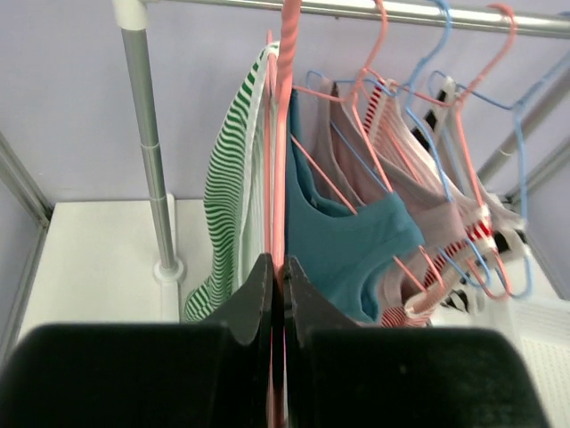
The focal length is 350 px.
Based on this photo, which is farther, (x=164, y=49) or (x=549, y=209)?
(x=549, y=209)

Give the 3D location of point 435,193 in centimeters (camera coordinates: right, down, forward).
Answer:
(16.7, -2.6, 38.9)

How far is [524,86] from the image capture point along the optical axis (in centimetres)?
66.5

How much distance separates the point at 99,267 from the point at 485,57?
31.79 inches

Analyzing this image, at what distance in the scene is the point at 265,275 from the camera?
0.375 feet

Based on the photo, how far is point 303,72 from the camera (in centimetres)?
56.4

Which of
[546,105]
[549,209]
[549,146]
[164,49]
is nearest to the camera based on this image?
[546,105]

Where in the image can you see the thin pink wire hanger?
[283, 134]

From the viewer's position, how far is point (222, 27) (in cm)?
48.4

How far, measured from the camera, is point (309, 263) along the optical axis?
573 millimetres

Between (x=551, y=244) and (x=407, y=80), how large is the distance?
633 mm

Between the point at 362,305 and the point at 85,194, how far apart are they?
61.6 cm

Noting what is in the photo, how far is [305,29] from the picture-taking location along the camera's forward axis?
504mm

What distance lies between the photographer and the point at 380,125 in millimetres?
534

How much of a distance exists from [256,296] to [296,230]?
1.584 ft

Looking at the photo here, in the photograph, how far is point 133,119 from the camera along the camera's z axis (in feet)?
1.952

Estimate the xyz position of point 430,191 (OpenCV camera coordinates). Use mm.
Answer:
(164, -30, 394)

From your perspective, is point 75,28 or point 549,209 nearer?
point 75,28
